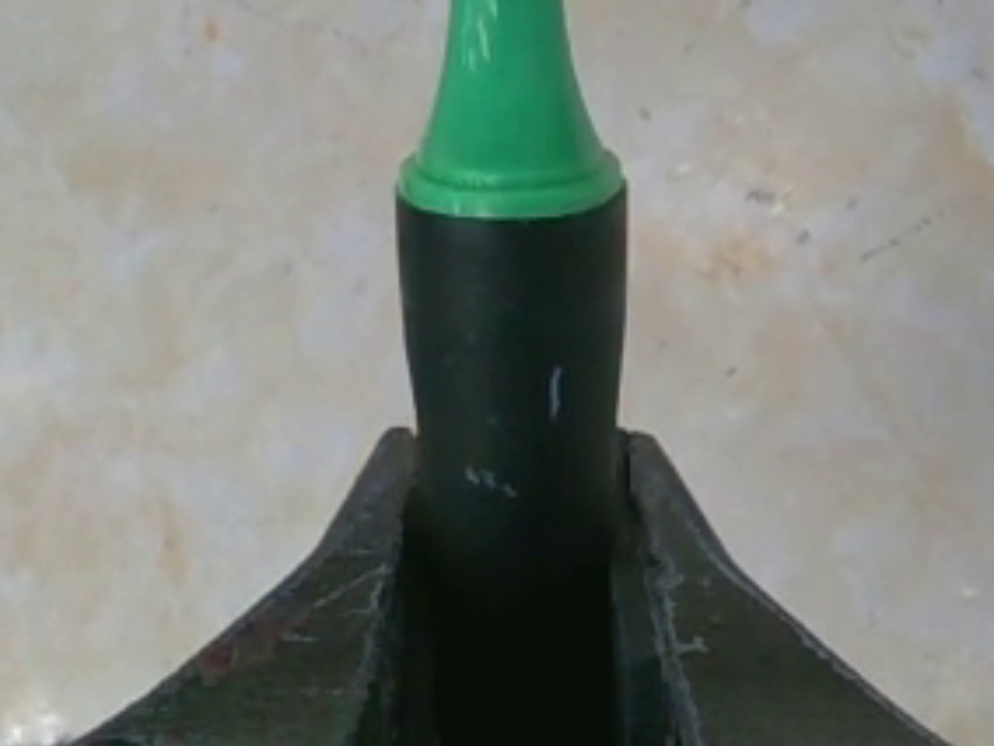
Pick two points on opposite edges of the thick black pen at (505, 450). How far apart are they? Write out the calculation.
Physical size ≈ 1.4 cm
Endpoints: (421, 450), (617, 450)
Apparent size = 617 − 421 = 196 px
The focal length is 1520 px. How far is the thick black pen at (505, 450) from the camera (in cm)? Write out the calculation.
Distance from the camera = focal length × physical size / apparent size = 1520 × 1.4 / 196 = 10.9 cm
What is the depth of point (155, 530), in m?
0.350
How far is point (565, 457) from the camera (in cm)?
10.6
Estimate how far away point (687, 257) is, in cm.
31.6
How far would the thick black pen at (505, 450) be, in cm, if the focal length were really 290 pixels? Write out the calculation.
Distance from the camera = focal length × physical size / apparent size = 290 × 1.4 / 196 = 2.1 cm
